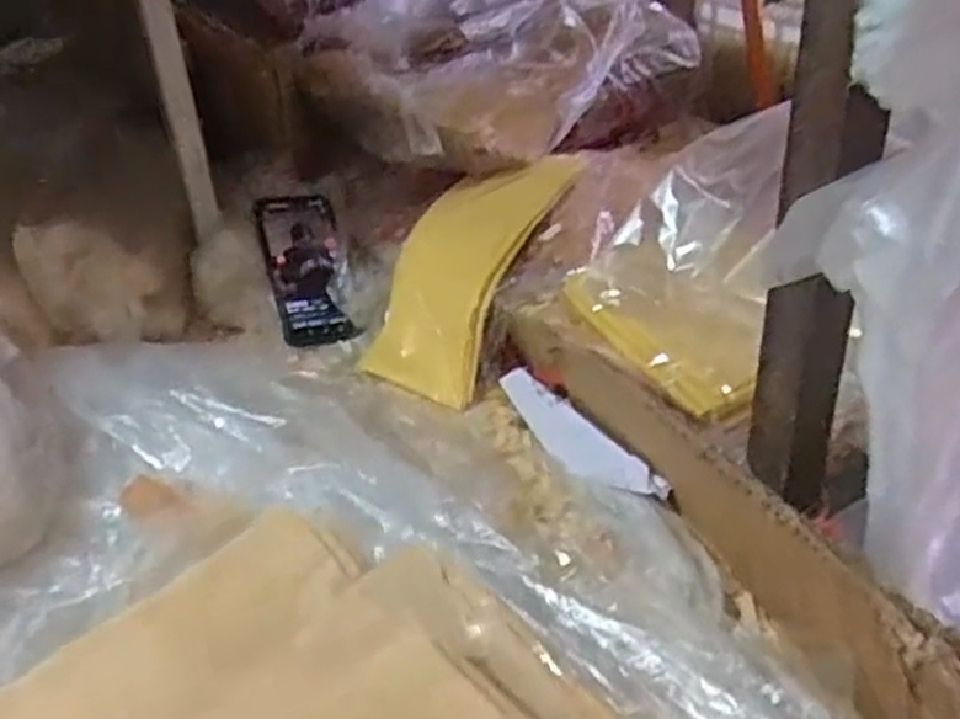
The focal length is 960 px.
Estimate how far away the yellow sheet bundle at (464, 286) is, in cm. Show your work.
Opposite edges: (550, 155), (432, 401)
Physical size ≈ 24.5 cm
Size in the image = √((550 - 432)² + (401 - 155)²) = 273 px
Distance = focal length · physical size / size in the image = 960 · 24.5 / 273 = 86.2 cm
